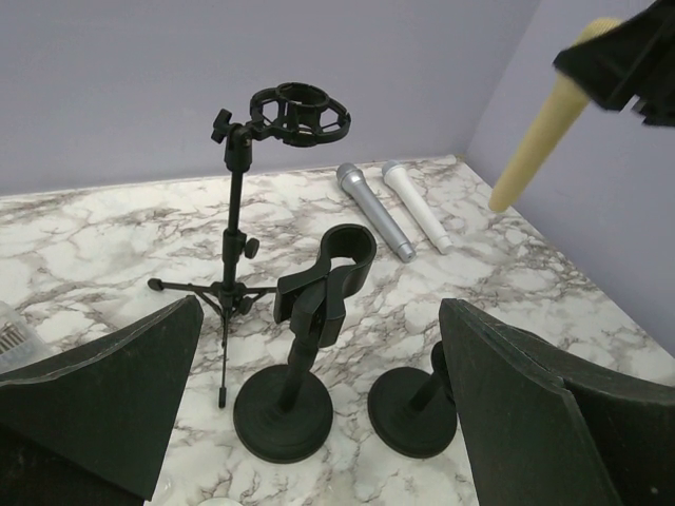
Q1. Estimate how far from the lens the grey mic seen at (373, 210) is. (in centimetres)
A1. 72.0 cm.

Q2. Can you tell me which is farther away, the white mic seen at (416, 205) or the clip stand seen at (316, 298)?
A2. The white mic.

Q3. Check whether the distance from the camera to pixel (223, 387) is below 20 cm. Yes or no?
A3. No.

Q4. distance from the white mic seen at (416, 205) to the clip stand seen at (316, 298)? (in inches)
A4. 20.4 in.

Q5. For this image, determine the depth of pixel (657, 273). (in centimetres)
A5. 70.5 cm.

